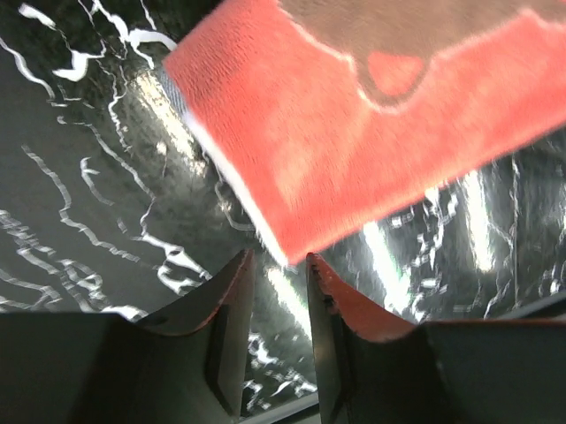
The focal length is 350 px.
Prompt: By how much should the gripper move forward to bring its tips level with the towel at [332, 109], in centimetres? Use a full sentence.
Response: Only counting the approach direction, the towel at [332, 109] is forward of the fingertip plane by 5.0 centimetres.

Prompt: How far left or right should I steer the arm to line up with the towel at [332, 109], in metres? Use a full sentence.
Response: The side-to-side move that centers the gripper on the towel at [332, 109] is 0.023 metres to the right.

